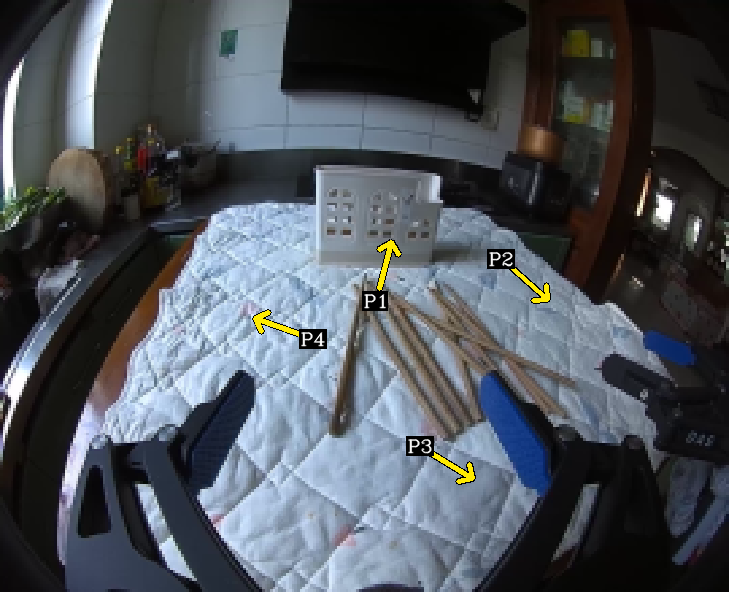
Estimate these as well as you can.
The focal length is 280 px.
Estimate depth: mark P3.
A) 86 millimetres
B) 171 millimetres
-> B)
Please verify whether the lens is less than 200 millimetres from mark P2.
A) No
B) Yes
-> A)
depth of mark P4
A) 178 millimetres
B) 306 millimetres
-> B)
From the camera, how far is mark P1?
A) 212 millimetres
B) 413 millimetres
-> B)
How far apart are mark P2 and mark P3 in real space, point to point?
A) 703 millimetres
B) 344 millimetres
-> B)
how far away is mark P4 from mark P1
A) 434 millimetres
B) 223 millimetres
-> B)
